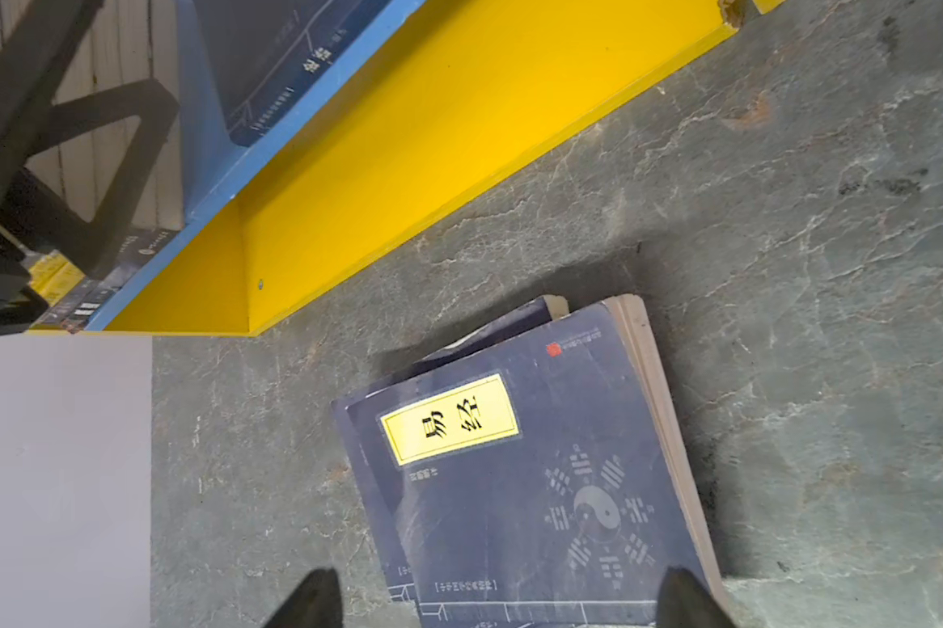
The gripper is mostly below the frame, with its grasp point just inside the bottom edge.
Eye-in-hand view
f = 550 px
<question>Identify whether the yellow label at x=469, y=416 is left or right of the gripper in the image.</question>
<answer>left</answer>
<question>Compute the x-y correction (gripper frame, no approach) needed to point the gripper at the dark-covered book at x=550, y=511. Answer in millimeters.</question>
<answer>30 mm right, 131 mm down</answer>
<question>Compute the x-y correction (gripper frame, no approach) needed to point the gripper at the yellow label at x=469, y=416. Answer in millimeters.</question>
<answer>12 mm left, 109 mm down</answer>
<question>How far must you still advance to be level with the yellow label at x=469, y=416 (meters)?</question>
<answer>0.181 m</answer>
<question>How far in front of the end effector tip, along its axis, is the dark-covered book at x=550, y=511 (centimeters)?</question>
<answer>13.8 cm</answer>
